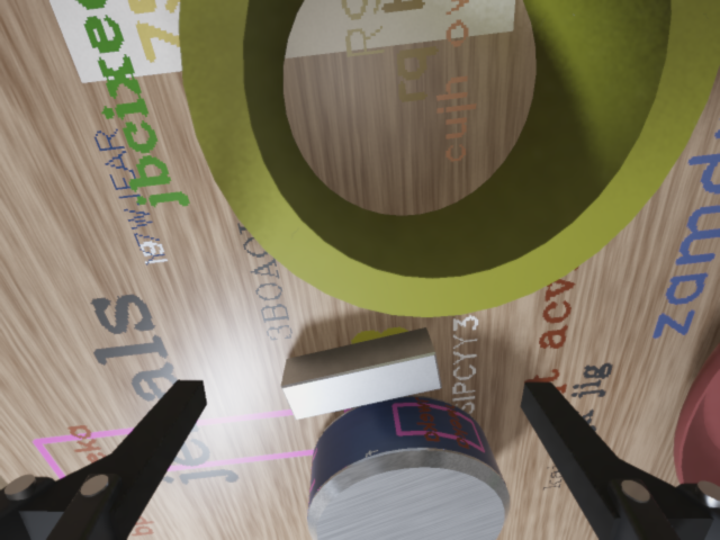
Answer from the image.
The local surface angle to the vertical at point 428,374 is 90 deg.
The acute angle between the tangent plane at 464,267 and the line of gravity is 0 deg.
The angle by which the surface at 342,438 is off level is 90 deg.
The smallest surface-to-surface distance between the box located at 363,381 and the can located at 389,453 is 1.1 cm.
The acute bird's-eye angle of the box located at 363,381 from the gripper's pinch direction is 14 deg.
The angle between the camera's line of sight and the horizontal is 64 deg.
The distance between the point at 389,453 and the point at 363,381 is 2.8 cm.
